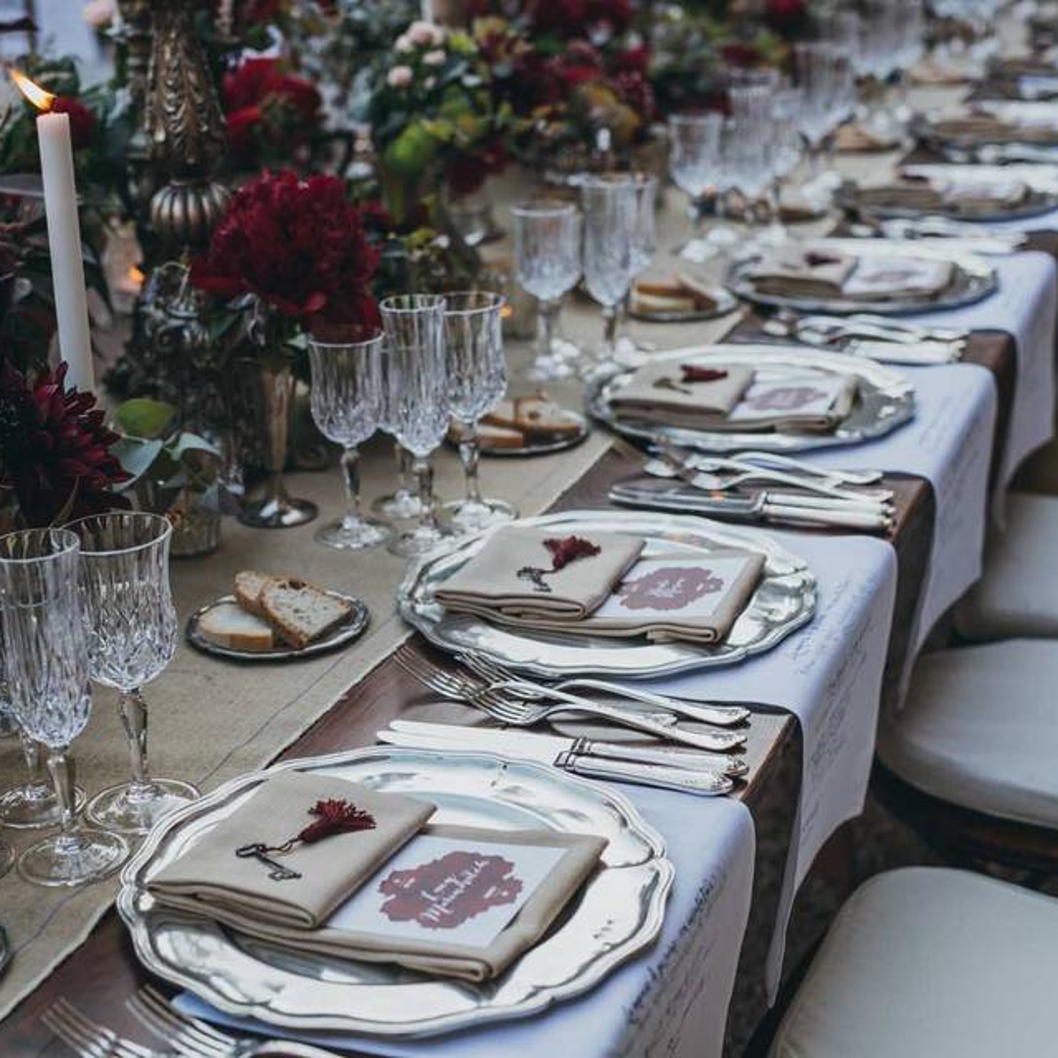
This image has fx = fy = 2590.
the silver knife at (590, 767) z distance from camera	1.6 meters.
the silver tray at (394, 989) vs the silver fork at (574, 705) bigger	The silver tray.
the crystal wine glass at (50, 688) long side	0.2 meters.
